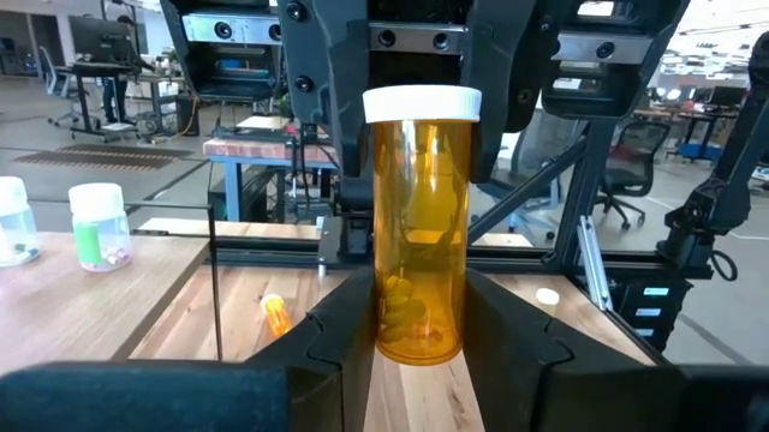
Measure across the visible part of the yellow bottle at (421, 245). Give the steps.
Actual size ≈ 6.5 cm
Edge pixels: (421, 85), (421, 364)
Size in the image = 364 − 85 = 279 px
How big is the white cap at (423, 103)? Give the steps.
Actual size ≈ 2.7 cm
Edge pixels: (364, 104), (480, 103)
Size in the image = √((480 − 364)² + (104 − 103)²) = 116 px
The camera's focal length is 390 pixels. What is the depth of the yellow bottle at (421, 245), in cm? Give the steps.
Depth = focal length × actual size / size in the image = 390 × 6.5 / 279 = 9.1 cm
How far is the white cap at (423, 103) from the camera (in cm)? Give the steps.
Depth = focal length × actual size / size in the image = 390 × 2.7 / 116 = 9.1 cm
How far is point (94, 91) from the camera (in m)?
4.867
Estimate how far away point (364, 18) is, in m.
0.113
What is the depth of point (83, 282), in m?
0.278
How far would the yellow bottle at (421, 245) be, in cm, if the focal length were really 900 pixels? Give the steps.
Depth = focal length × actual size / size in the image = 900 × 6.5 / 279 = 21.0 cm
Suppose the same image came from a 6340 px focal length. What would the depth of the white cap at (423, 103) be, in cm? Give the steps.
Depth = focal length × actual size / size in the image = 6340 × 2.7 / 116 = 147.6 cm
